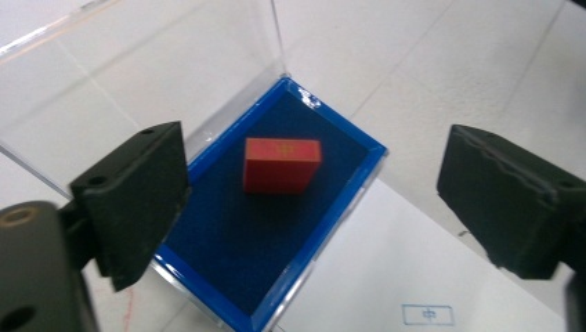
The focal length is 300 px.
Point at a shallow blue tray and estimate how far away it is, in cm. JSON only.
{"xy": [245, 241], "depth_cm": 15.2}
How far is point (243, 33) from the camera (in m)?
0.228
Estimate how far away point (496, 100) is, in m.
0.250
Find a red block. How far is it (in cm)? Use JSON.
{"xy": [281, 161], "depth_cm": 12.7}
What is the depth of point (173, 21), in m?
0.220
